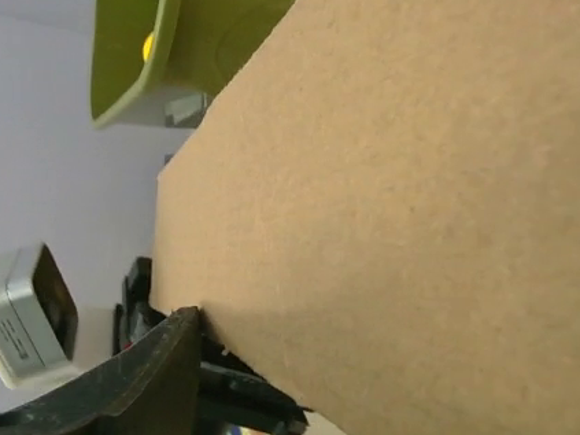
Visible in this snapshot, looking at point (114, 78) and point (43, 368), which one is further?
point (114, 78)

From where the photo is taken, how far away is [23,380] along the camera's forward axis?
214 mm

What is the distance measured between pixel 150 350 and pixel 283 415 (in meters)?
0.159

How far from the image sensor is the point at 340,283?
0.311 ft

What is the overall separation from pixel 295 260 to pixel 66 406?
0.169ft

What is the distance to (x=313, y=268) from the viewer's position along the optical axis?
4.10 inches

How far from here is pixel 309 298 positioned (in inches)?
4.11

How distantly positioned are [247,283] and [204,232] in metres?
0.045

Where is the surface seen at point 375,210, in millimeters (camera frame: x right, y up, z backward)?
(14, 1, -89)

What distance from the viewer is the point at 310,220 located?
0.108 m

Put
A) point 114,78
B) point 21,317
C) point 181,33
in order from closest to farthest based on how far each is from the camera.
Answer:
point 21,317, point 181,33, point 114,78

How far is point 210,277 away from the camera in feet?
0.524

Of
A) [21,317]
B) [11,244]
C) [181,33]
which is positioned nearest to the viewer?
[21,317]

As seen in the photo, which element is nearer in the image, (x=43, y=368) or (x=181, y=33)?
(x=43, y=368)

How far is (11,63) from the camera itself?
30.75 inches

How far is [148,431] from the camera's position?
0.084 m

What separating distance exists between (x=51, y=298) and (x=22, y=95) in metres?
0.657

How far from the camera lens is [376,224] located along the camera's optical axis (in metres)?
0.088

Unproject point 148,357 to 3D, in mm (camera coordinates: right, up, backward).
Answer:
(-27, -27, -103)

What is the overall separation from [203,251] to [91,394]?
87 millimetres

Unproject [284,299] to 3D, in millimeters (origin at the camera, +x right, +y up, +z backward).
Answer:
(-1, -17, -114)

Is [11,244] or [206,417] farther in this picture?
[11,244]
